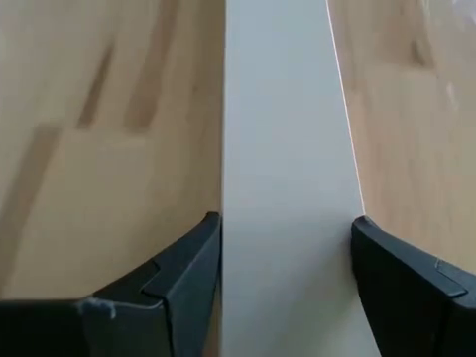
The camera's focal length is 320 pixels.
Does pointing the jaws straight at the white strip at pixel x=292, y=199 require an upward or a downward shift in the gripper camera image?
Up
